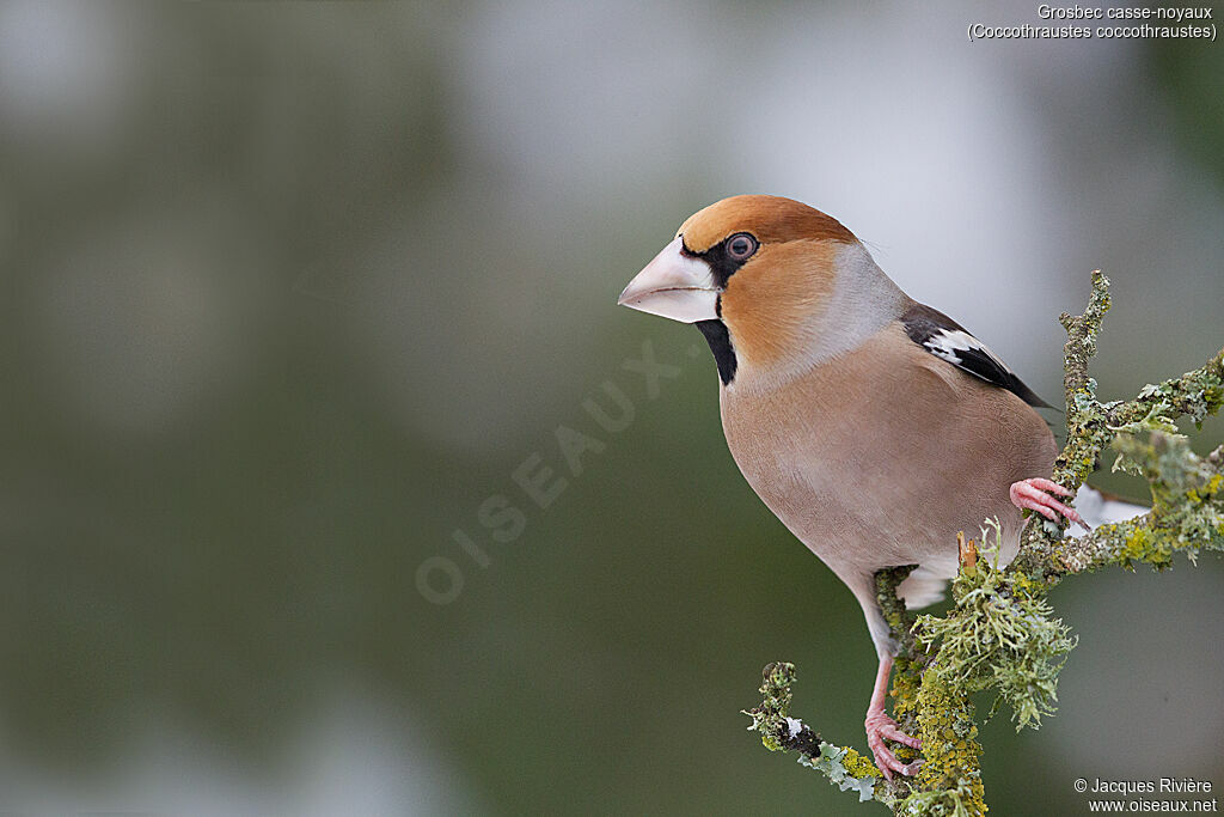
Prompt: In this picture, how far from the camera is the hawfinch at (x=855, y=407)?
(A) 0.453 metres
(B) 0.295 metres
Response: B

